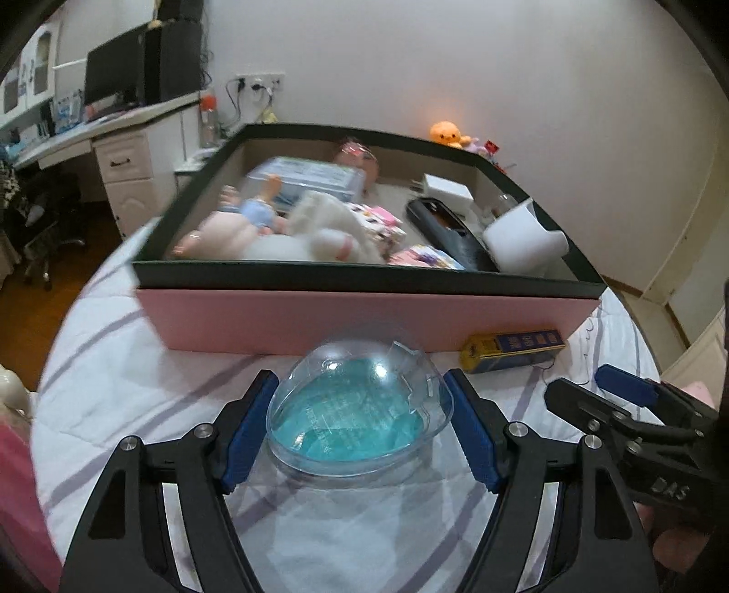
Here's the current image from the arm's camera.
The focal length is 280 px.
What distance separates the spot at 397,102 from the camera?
1.036 metres.
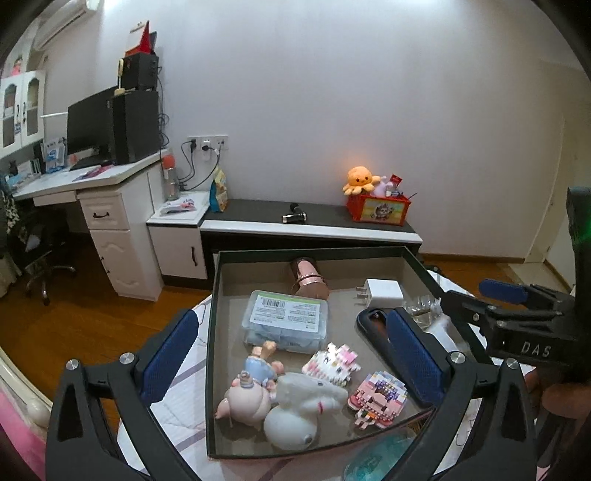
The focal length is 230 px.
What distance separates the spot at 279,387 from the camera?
0.151 metres.
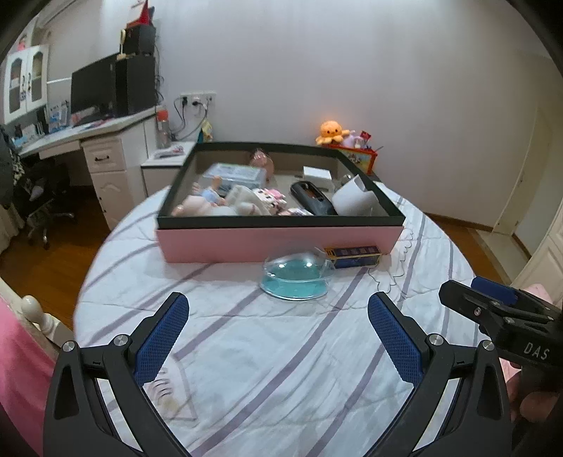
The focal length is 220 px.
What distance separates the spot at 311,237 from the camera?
0.220 metres.
